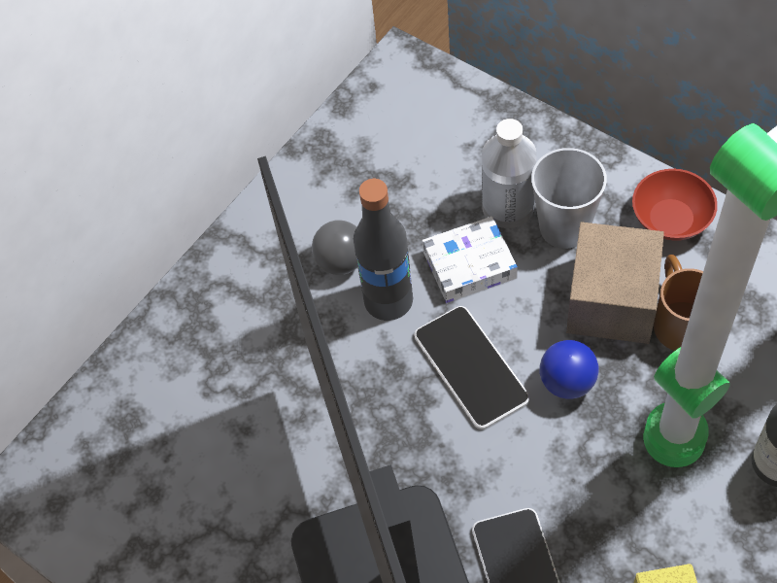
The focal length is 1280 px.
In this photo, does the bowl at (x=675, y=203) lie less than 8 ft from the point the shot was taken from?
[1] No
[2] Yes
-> [2] Yes
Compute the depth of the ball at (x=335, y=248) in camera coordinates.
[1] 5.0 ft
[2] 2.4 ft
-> [1] 5.0 ft
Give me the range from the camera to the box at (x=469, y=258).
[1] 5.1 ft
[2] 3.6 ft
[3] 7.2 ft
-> [1] 5.1 ft
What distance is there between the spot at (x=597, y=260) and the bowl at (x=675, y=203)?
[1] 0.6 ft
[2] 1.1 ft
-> [1] 0.6 ft
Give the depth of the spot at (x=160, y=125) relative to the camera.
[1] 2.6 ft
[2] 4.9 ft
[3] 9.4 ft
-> [2] 4.9 ft
